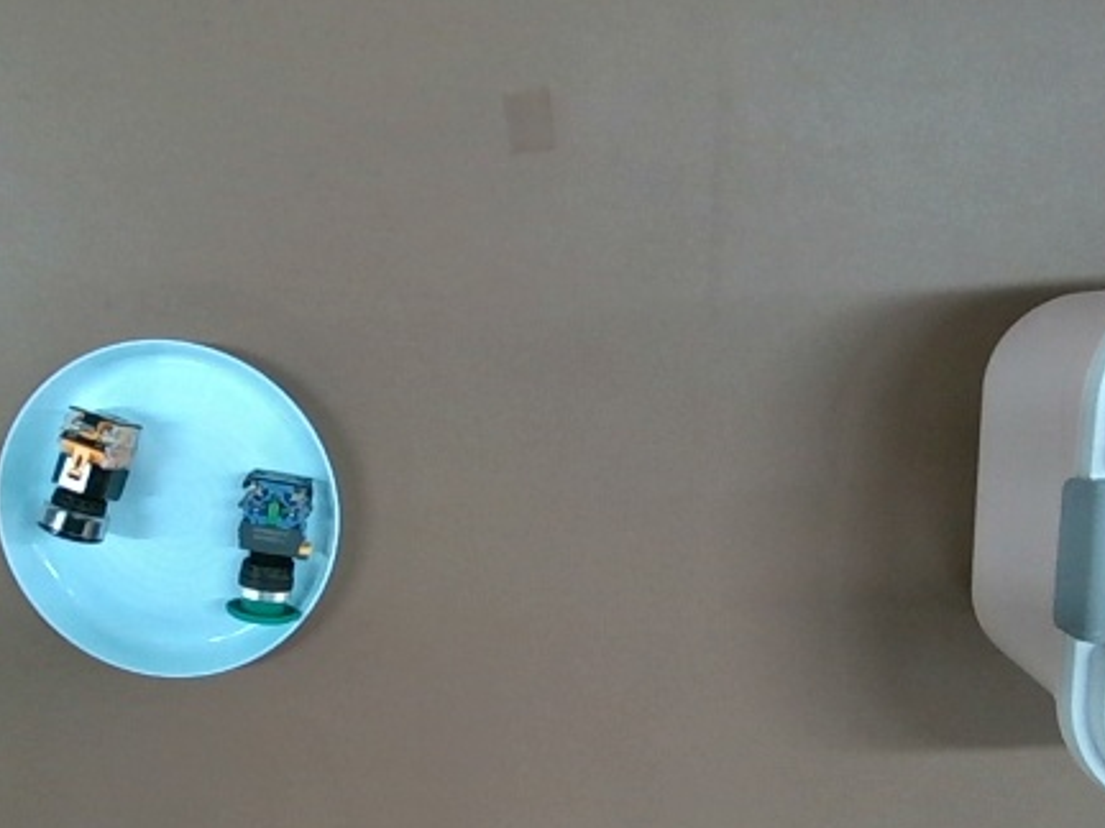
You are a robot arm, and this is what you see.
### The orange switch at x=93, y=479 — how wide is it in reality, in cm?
3.5

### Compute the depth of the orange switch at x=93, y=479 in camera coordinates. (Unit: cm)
50.1

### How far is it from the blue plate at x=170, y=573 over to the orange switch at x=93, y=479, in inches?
2.9

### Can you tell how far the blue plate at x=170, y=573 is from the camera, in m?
0.546

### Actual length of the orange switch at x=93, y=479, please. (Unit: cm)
6.5

